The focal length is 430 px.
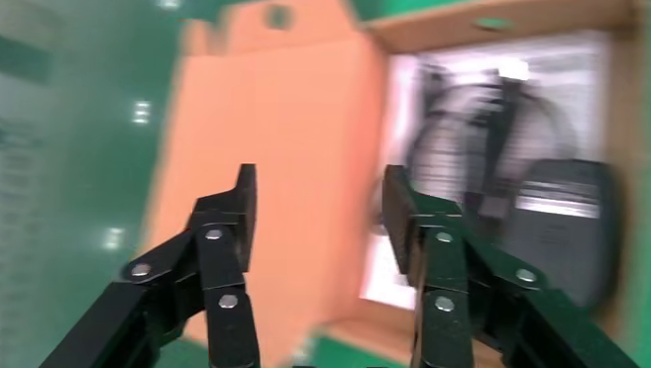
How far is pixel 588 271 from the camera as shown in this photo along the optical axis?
23.0 cm

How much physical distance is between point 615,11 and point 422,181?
149mm

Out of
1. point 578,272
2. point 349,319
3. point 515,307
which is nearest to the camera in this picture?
point 515,307

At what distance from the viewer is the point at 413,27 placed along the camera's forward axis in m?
0.303

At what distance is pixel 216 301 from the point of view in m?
0.094

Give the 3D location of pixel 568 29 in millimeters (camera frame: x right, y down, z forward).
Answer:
(150, -96, 272)

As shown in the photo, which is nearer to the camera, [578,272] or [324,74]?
[578,272]

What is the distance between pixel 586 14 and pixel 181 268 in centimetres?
26.9

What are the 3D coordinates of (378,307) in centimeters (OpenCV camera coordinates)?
(3.9, 9.2, 32.8)

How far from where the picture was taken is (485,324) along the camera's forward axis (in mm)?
116

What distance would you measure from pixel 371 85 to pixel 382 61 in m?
0.025

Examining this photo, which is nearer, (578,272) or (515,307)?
(515,307)

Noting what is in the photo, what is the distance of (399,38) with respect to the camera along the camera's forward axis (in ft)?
1.047

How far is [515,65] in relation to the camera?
28.9 centimetres

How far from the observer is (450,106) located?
0.312 meters

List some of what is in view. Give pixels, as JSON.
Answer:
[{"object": "cable", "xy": [470, 138]}]

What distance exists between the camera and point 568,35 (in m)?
0.275

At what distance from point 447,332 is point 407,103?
10.38 inches
